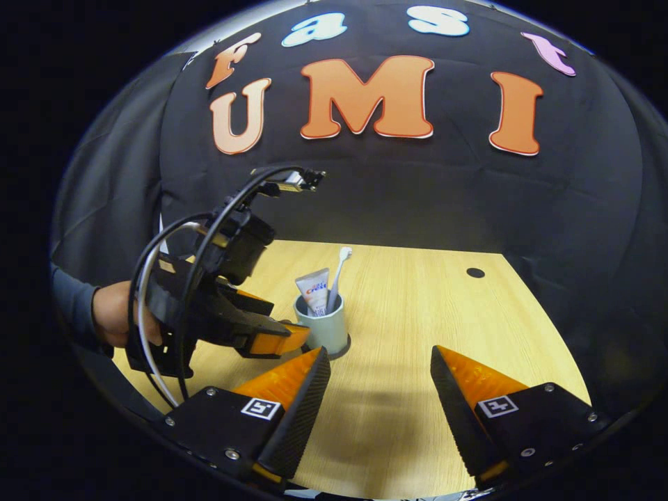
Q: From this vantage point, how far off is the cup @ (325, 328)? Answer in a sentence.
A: I'd estimate 12.3 inches.
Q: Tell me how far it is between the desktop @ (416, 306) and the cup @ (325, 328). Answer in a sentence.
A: It's about 9.9 inches.
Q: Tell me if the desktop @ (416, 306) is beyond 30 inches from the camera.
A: No.
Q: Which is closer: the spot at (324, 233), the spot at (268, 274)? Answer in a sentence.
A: The spot at (268, 274) is nearer the lens.
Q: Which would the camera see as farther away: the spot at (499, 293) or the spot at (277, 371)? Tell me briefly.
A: Farther: the spot at (499, 293)
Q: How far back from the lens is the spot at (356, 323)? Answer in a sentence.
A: The depth is 17.2 inches.
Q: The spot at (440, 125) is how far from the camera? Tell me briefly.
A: Somewhere near 18.4 inches.
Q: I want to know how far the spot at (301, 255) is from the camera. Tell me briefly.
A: Roughly 31.4 inches.
